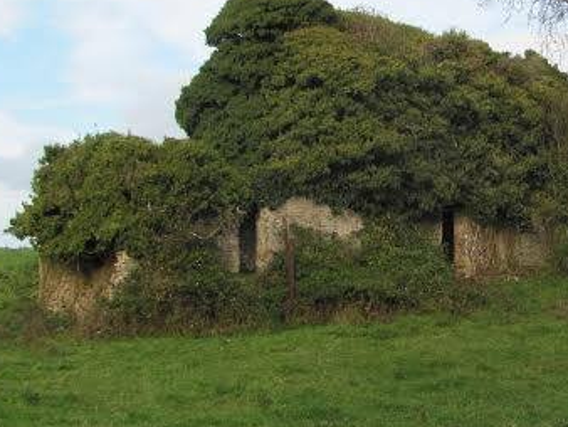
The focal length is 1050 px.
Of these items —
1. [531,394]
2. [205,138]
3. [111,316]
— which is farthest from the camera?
[205,138]

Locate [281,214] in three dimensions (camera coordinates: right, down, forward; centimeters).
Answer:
(-5, 2, 2802)

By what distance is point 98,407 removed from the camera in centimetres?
1747

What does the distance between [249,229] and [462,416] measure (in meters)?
13.2

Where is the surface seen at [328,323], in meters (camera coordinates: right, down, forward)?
(1.06, 2.62, 25.01)

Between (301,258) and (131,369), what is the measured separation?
6.68 meters

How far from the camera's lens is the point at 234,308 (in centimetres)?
2443

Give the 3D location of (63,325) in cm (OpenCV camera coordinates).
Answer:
(-500, 255, 2482)

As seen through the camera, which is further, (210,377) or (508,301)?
(508,301)

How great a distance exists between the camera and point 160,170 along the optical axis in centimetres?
2507

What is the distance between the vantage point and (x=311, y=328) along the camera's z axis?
79.5 feet

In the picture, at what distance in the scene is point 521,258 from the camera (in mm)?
31434

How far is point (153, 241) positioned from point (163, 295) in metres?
1.34

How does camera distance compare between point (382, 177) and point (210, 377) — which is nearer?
point (210, 377)

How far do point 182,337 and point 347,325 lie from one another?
12.5 ft

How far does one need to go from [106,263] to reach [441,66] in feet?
37.7

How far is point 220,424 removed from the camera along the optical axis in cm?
1649

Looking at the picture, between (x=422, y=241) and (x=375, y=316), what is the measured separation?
349 centimetres

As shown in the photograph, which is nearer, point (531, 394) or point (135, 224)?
point (531, 394)

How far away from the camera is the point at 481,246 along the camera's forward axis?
30.8m

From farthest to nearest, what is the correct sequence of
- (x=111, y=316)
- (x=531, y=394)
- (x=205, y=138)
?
1. (x=205, y=138)
2. (x=111, y=316)
3. (x=531, y=394)

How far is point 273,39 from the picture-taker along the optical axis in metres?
30.0

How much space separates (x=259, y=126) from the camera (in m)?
28.8
